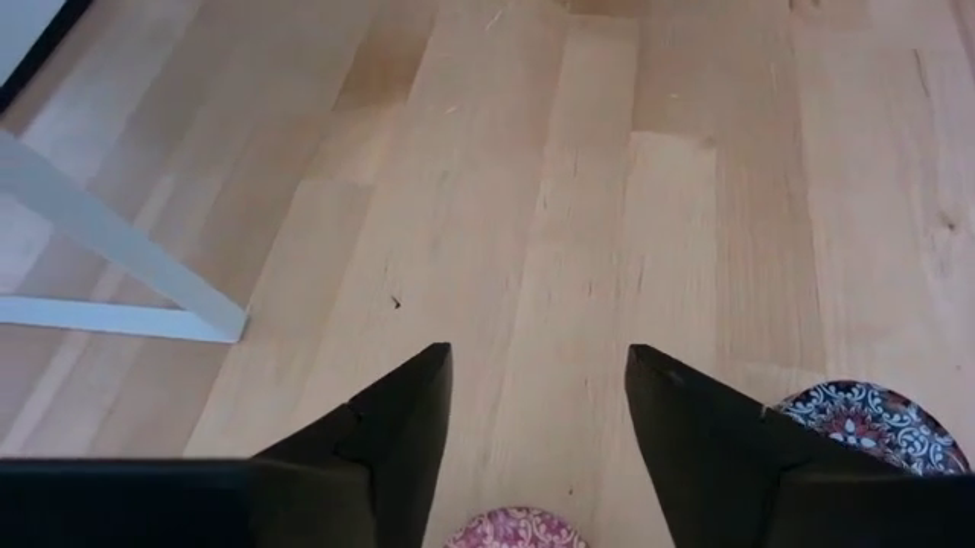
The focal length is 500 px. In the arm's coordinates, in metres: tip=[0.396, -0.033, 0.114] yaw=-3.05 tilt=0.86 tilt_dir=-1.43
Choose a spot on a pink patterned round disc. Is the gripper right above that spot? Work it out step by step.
Pink patterned round disc: at (509, 527)
Going straight down, the gripper lands at: (534, 460)
Gap right in the picture: about -0.011 m
Gap up in the picture: about -0.028 m
Picture right, in the arm's axes = (cos(yaw), sin(yaw)) = (cos(-3.05), sin(-3.05)) = (-0.996, -0.091)
Picture up, in the arm's axes = (-sin(yaw), cos(yaw)) = (0.091, -0.996)
Move = gap right * picture right + gap up * picture up = -0.011 * (-0.996, -0.091) + (-0.028) * (0.091, -0.996) = (0.008, 0.029) m
Goal = tip + move = (0.396, -0.033) + (0.008, 0.029) = (0.404, -0.004) m
Distance to move = sqrt(0.008^2 + 0.029^2) = 0.030 m
Lined up (within 0.02 m)? 0.030 >= 0.02, so no
